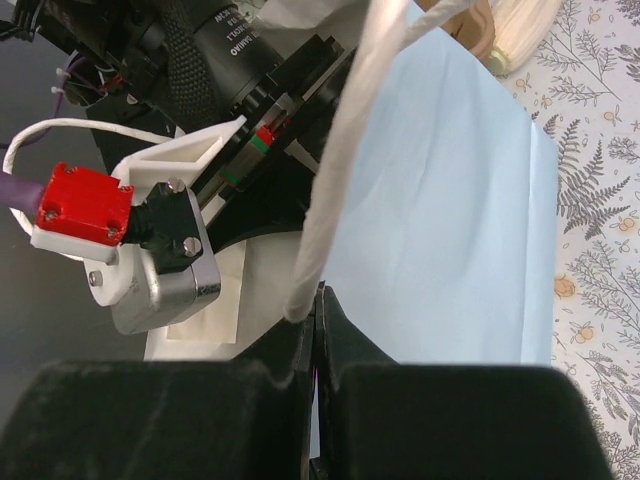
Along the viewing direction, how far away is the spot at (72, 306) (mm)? around 494 mm
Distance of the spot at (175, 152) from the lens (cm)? around 12.7 cm
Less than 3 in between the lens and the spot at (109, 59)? nope
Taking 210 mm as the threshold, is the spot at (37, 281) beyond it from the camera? yep
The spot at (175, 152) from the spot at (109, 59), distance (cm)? around 7.4 cm
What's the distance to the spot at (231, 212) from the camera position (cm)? around 20.0 cm
